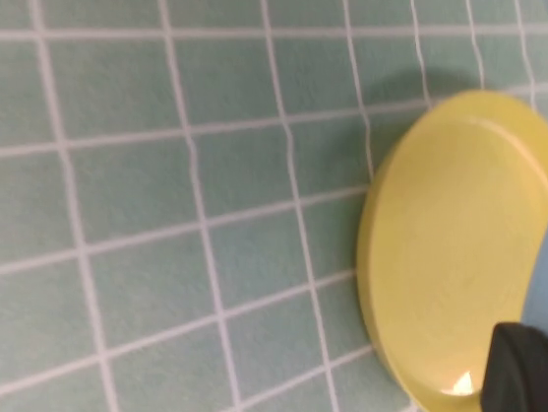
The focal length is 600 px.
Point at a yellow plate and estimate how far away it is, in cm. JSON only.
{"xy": [453, 255], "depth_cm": 34.7}
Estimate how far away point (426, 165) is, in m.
0.338
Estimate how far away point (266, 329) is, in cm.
27.9
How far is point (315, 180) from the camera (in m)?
0.296
